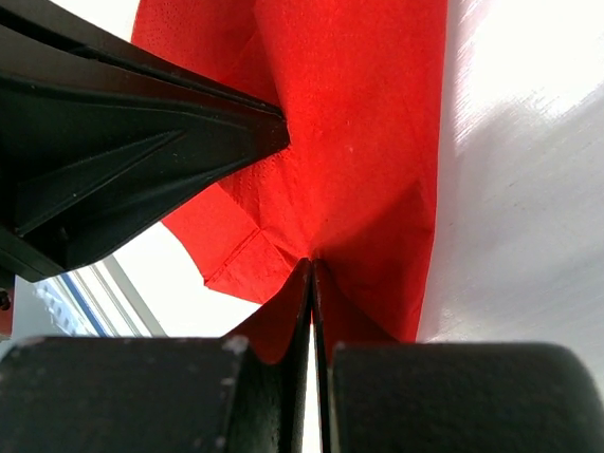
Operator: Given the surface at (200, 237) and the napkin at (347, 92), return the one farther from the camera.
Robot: the surface at (200, 237)
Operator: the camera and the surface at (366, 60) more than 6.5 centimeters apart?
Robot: yes
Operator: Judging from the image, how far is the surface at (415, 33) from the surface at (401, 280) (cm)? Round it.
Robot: about 7 centimeters
